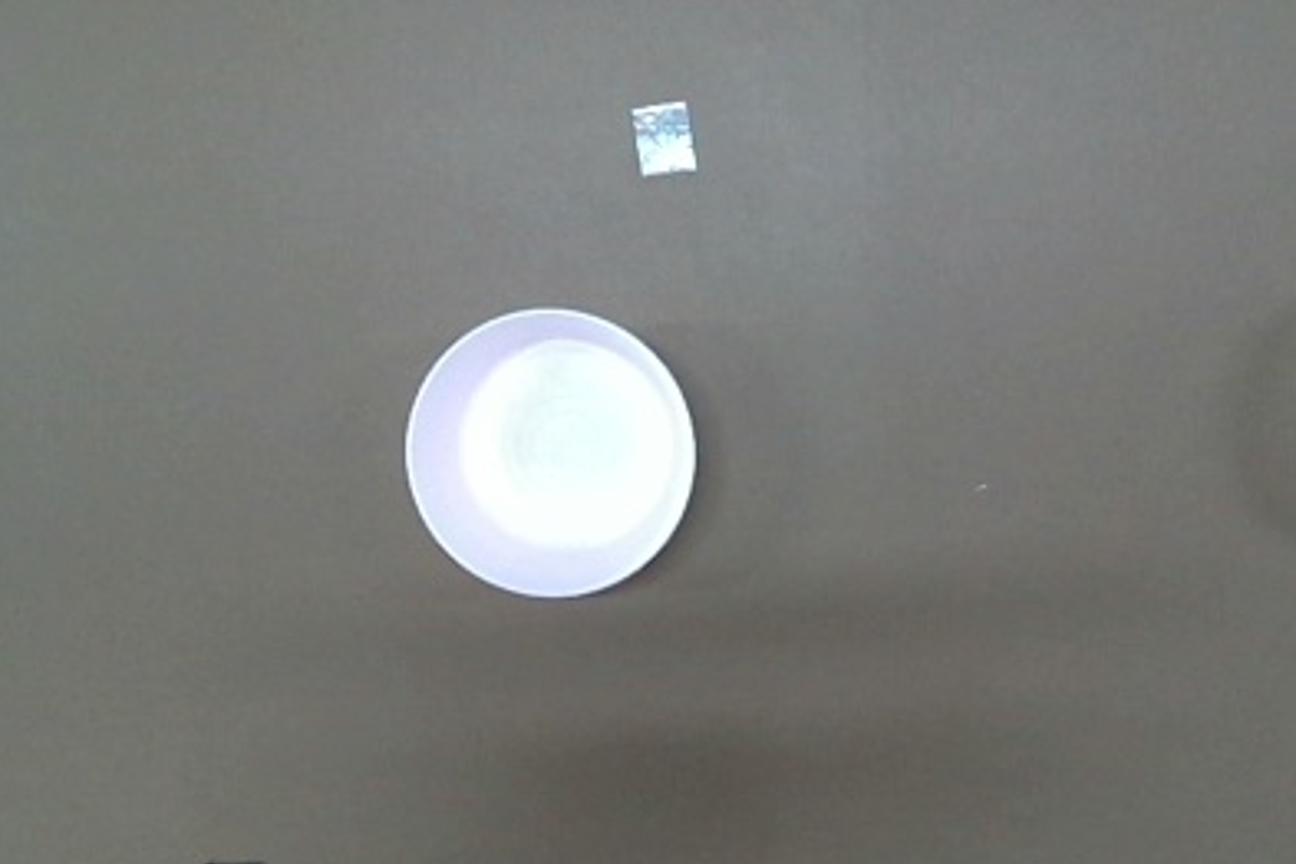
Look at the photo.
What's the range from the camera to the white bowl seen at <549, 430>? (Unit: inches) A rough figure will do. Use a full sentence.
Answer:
Relative to the camera, the white bowl seen at <549, 430> sits at a depth of 22 in.
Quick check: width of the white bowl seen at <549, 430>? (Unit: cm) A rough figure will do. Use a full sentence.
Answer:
Edge to edge, the white bowl seen at <549, 430> spans 12 cm.
